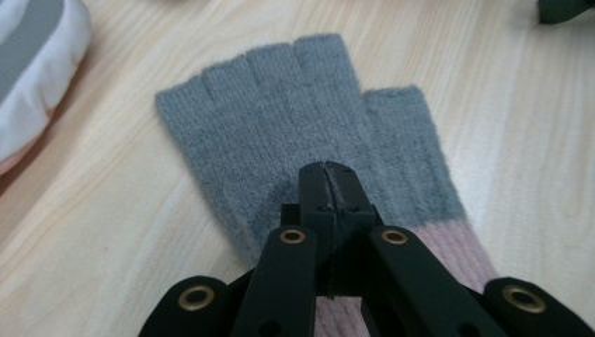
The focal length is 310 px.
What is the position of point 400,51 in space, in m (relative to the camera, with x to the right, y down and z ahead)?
(0.054, -0.062, 0.161)

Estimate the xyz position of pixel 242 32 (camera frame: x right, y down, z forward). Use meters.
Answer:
(-0.029, -0.072, 0.160)

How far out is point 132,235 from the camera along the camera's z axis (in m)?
0.121

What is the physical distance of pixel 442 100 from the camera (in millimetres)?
151

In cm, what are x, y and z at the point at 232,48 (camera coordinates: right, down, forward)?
(-3.4, -6.2, 15.6)

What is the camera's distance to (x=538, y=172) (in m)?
0.140

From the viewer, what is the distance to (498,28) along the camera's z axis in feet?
0.556

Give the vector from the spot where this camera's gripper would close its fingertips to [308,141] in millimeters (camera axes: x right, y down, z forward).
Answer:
(-5, -20, 25)

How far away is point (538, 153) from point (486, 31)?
0.074m

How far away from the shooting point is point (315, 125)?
14.2cm

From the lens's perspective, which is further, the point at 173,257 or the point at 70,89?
the point at 70,89

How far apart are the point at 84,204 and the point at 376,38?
160 mm

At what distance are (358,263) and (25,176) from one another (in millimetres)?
141

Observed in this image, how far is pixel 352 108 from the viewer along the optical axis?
0.482 feet

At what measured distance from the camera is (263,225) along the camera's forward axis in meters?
0.117

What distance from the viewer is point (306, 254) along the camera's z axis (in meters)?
0.065

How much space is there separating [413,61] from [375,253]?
12.5cm

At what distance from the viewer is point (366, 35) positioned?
0.536 ft

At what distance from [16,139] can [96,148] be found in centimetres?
2.6

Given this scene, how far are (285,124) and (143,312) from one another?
9.4 centimetres

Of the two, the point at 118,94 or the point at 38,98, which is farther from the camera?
the point at 118,94

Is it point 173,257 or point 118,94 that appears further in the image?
point 118,94

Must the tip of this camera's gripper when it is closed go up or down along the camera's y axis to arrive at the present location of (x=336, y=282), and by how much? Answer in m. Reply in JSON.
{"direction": "down", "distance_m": 0.022}

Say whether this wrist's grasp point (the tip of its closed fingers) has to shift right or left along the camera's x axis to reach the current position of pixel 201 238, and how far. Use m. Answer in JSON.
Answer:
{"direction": "left", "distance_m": 0.048}

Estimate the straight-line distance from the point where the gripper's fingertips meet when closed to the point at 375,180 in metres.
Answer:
0.032
